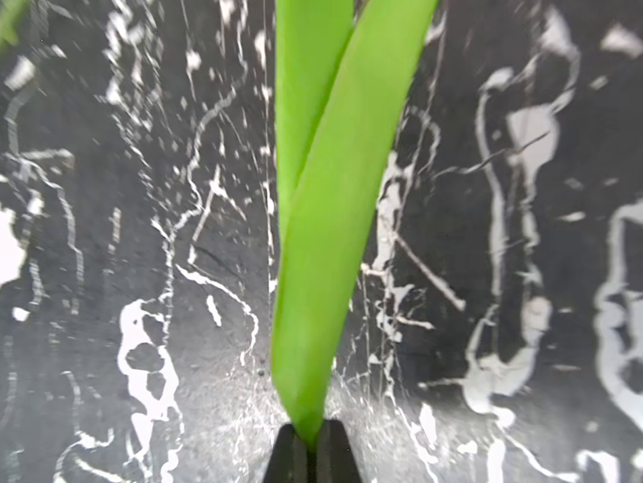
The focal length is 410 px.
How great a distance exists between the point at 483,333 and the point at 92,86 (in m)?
0.178

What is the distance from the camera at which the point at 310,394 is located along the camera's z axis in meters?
0.084

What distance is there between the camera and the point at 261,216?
153 mm

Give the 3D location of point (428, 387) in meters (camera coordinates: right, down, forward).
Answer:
(0.036, 0.046, 0.143)

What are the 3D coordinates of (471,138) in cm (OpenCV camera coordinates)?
(5.0, -3.3, 13.6)

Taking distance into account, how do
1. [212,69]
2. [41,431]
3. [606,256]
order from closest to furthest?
[606,256]
[212,69]
[41,431]

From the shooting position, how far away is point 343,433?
0.090 meters

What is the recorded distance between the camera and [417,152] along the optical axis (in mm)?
140

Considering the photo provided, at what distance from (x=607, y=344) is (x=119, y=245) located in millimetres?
179

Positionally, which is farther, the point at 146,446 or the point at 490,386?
the point at 146,446

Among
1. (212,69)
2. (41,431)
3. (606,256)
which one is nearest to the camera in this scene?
(606,256)

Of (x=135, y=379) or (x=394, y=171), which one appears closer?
(x=394, y=171)

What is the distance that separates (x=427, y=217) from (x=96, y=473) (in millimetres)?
166

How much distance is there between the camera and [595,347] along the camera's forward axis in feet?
0.433

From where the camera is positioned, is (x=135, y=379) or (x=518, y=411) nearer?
(x=518, y=411)

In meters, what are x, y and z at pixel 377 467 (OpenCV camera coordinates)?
(0.020, 0.073, 0.149)

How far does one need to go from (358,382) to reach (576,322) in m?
0.074

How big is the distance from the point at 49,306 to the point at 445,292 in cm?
16.4

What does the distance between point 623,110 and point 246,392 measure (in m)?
0.156

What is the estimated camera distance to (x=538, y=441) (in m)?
0.137

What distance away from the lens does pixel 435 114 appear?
13.8 centimetres

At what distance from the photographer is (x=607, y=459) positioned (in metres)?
0.133

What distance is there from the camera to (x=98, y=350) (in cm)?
17.1
